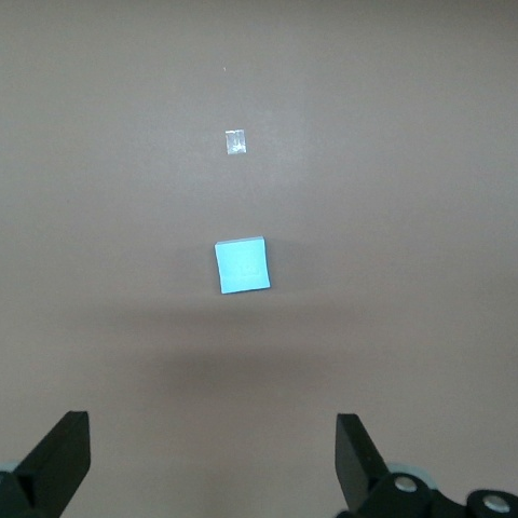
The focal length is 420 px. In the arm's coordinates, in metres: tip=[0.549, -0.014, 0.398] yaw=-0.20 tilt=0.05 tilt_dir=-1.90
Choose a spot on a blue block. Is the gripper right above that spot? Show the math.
Blue block: pixel (243, 272)
Going straight down, the gripper lands at: (234, 275)
Error right in the image ~ 0.011 m
Error up in the image ~ 0.003 m
Image right, in the arm's axes = (cos(yaw), sin(yaw)) = (cos(-0.20), sin(-0.20)) = (0.980, -0.199)
Image up, in the arm's axes = (-sin(yaw), cos(yaw)) = (0.199, 0.980)
Move = error right * image right + error up * image up = 0.011 * (0.980, -0.199) + 0.003 * (0.199, 0.980) = (0.011, 0.001) m
New position = tip + move = (0.549, -0.014) + (0.011, 0.001) = (0.560, -0.013) m
Length of the move = sqrt(0.011**2 + 0.001**2) = 0.011 m
Lined up (within 0.02 m)? 0.011 < 0.02, so yes
